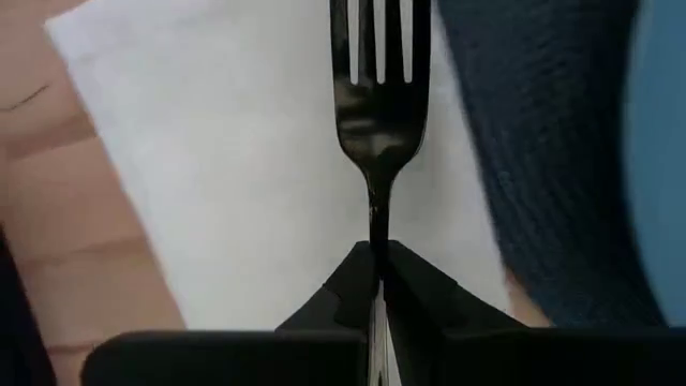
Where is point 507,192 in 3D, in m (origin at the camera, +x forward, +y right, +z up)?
(0.120, 0.056, 0.001)

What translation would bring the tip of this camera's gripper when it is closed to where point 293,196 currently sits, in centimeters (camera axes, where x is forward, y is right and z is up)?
(2.2, -3.0, 1.9)

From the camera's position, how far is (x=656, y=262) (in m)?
0.10

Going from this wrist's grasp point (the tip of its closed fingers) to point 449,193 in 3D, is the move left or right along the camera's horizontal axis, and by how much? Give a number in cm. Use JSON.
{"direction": "right", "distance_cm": 2.7}

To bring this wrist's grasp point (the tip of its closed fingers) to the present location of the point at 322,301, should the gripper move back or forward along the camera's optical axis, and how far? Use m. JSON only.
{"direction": "back", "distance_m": 0.044}

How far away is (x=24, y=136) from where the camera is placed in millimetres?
153

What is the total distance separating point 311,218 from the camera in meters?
0.13

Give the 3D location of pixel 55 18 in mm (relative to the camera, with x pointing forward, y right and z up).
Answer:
(140, -119, 72)

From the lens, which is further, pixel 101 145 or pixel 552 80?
pixel 101 145

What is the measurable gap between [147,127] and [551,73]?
0.486ft

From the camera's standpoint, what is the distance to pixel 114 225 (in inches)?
6.06

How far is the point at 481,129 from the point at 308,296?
0.296 feet

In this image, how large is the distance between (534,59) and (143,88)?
0.466 feet

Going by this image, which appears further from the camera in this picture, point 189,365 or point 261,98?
point 261,98

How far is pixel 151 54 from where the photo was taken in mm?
132

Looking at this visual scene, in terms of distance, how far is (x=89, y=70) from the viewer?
140 millimetres

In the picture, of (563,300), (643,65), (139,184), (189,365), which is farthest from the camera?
(139,184)

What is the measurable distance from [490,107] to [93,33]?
155 millimetres

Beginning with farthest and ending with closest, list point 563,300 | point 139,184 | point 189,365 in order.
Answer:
point 139,184, point 563,300, point 189,365

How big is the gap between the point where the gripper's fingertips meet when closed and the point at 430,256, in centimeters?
2.8

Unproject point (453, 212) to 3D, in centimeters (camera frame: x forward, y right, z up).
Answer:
(12.4, 3.9, -0.6)

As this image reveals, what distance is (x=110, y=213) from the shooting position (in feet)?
0.50

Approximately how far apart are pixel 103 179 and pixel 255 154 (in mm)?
75

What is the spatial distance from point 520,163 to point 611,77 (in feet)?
0.12

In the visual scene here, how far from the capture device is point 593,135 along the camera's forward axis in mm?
112

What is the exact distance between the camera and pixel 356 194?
129mm
